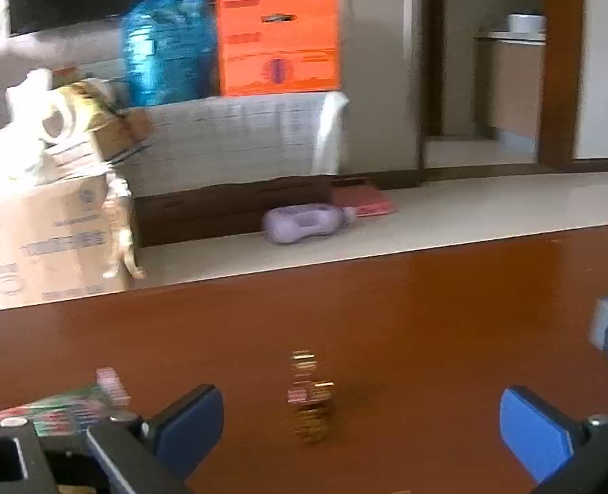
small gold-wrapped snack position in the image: (x=311, y=394)
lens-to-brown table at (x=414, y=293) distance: 0.50 metres
